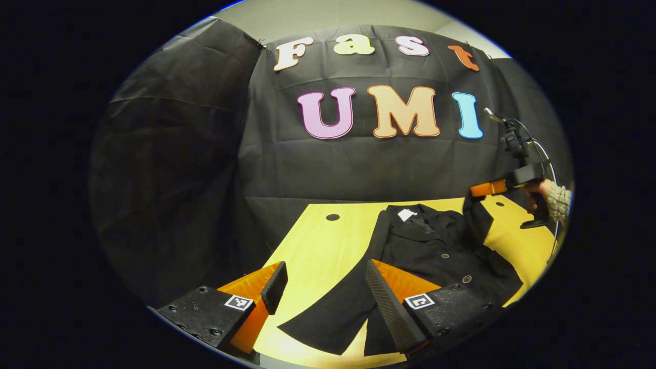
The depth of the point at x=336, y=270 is 12.3 in.
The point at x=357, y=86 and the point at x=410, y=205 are 25.4 in apart.
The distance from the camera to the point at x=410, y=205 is 22.7 in.
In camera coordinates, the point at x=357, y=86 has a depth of 24.3 in.
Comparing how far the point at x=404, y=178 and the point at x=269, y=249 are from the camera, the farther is the point at x=269, y=249.
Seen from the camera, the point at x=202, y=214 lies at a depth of 19.9 in.
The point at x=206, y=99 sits 18.5 in from the camera.
